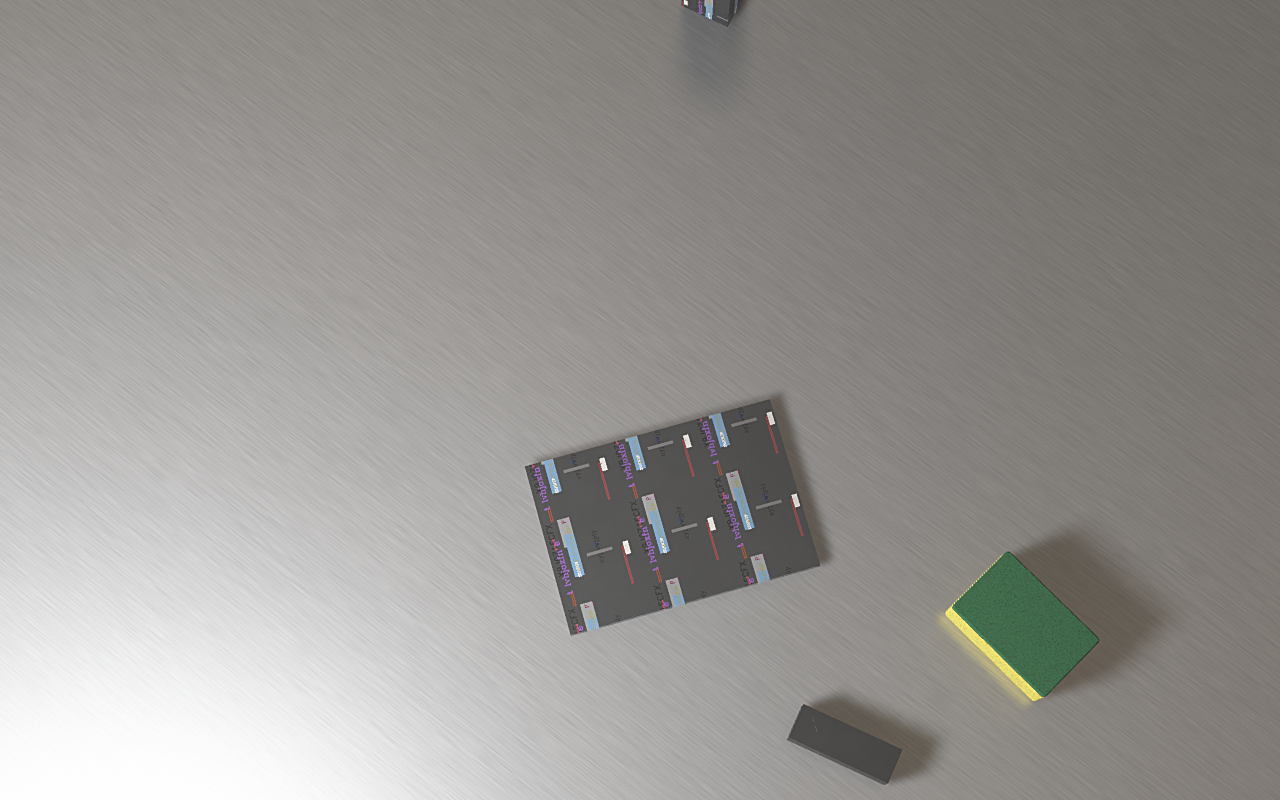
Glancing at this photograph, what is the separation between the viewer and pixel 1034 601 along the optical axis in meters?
1.459

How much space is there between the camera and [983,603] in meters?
1.459

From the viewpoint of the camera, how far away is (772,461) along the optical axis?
1.518 meters

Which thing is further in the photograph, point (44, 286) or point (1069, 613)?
point (44, 286)

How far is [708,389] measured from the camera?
5.056 feet

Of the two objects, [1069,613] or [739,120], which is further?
[739,120]

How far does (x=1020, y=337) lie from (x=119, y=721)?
0.753m

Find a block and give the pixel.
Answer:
(844, 744)

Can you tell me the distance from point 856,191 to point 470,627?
0.462m

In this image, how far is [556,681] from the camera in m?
1.488

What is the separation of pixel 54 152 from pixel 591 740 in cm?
64.1

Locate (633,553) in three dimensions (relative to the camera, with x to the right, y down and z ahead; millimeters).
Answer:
(-5, 117, 1501)

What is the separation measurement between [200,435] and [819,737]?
53.0 centimetres

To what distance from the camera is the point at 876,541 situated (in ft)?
4.959

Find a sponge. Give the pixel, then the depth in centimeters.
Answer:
[1022, 627], 145.5 centimeters

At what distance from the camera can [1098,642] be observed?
4.766 ft

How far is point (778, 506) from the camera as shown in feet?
4.952

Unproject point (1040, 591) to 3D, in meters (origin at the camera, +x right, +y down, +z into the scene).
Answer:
(0.297, 0.142, 1.461)
